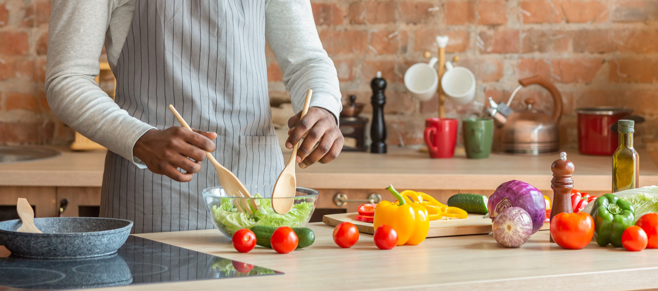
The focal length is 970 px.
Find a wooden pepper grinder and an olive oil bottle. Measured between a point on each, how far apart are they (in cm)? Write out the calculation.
Wooden pepper grinder: at (562, 185), depth ≈ 218.5 cm
Olive oil bottle: at (625, 158), depth ≈ 229.3 cm
Difference in the image plane ≈ 18.4 cm
Depth difference = 229.3 - 218.5 = 10.8 cm
Distance = √(difference in the image plane² + depth difference²) = √(18.4² + 10.8²) = 21.3 cm
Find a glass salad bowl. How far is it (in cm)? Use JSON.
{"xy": [261, 210], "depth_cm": 215.5}
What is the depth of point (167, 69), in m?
2.489
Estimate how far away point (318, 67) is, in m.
2.578
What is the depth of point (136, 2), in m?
2.470
